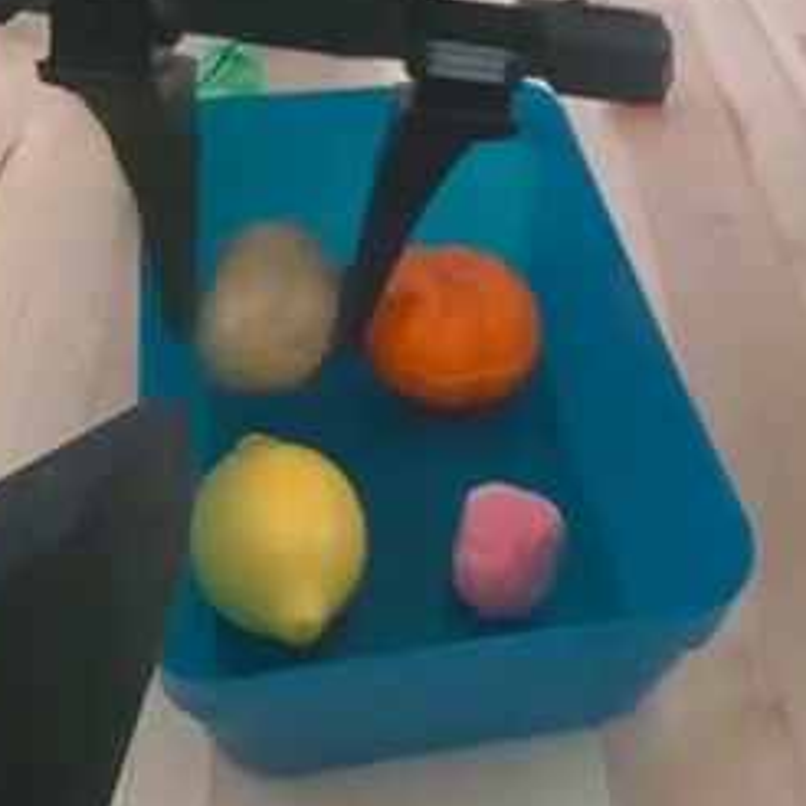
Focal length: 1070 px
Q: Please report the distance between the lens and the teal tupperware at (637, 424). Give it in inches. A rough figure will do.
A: It's 11 in away.
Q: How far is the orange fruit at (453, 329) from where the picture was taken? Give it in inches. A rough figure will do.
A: 12 in.
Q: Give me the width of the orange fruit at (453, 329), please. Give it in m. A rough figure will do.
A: Around 0.05 m across.
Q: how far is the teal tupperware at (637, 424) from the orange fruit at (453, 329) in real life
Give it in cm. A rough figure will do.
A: They're about 6 cm apart.
